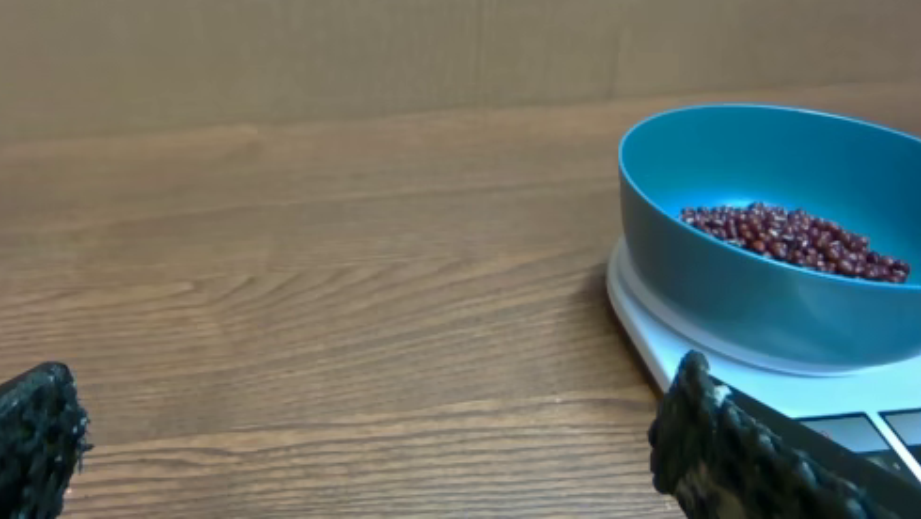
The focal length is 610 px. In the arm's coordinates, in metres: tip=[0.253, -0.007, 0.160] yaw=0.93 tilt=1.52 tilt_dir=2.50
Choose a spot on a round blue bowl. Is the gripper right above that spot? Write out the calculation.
Round blue bowl: at (709, 155)
Where the gripper would land: below the picture
Offset right in the picture ≈ 0.201 m
Offset up in the picture ≈ 0.264 m
Picture right, in the arm's axes = (cos(yaw), sin(yaw)) = (cos(0.93), sin(0.93)) = (0.598, 0.802)
Picture up, in the arm's axes = (-sin(yaw), cos(yaw)) = (-0.802, 0.598)
Move = offset right × picture right + offset up × picture up = 0.201 × (0.598, 0.802) + 0.264 × (-0.802, 0.598) = (-0.092, 0.319) m
Target = tip + move = (0.253, -0.007) + (-0.092, 0.319) = (0.161, 0.312) m
Length of the move = √((-0.092)² + 0.319²) = 0.332 m
Lined up (within 0.02 m)? 0.332 ≥ 0.02, so no
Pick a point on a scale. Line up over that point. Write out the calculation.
Scale: at (893, 408)
Where the gripper would land: below the picture
Offset right in the picture ≈ 0.229 m
Offset up in the picture ≈ 0.120 m
Picture right, in the arm's axes = (cos(yaw), sin(yaw)) = (cos(0.93), sin(0.93)) = (0.598, 0.802)
Picture up, in the arm's axes = (-sin(yaw), cos(yaw)) = (-0.802, 0.598)
Move = offset right × picture right + offset up × picture up = 0.229 × (0.598, 0.802) + 0.120 × (-0.802, 0.598) = (0.041, 0.255) m
Target = tip + move = (0.253, -0.007) + (0.041, 0.255) = (0.294, 0.248) m
Length of the move = √(0.041² + 0.255²) = 0.258 m
Lined up already (within 0.02 m)? 0.258 ≥ 0.02, so no
